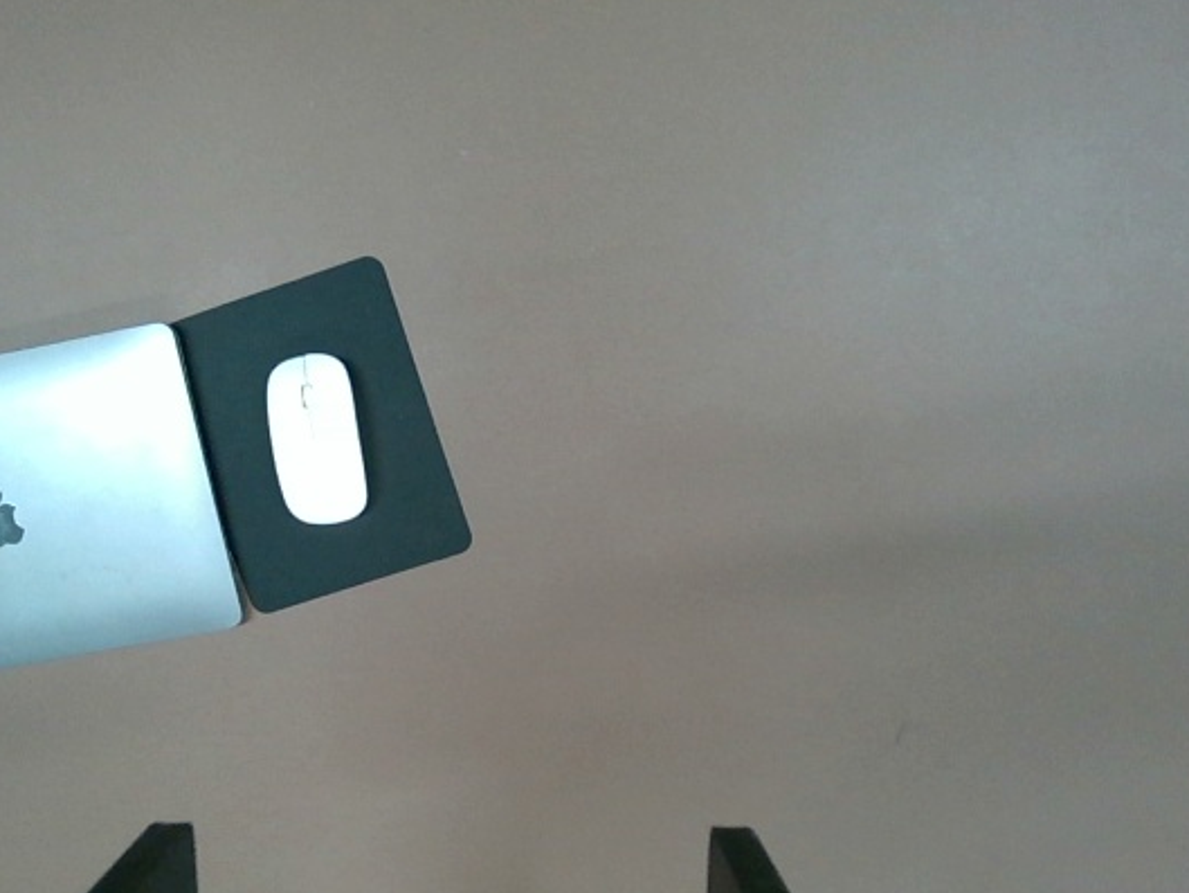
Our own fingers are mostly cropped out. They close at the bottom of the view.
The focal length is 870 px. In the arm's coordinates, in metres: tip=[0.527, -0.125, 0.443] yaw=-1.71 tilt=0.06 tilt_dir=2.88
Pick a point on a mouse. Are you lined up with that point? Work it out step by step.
Mouse: pixel (320, 435)
Spot straight below the gripper: (496, 539)
Error right in the image ~ -0.114 m
Error up in the image ~ 0.075 m
Image right, in the arm's axes = (cos(yaw), sin(yaw)) = (cos(-1.71), sin(-1.71)) = (-0.139, -0.990)
Image up, in the arm's axes = (-sin(yaw), cos(yaw)) = (0.990, -0.139)
Move = error right * image right + error up * image up = -0.114 * (-0.139, -0.990) + 0.075 * (0.990, -0.139) = (0.090, 0.102) m
Target = tip + move = (0.527, -0.125) + (0.090, 0.102) = (0.617, -0.023) m
Distance to move = sqrt(0.090**2 + 0.102**2) = 0.136 m
Lined up (within 0.02 m)? 0.136 >= 0.02, so no
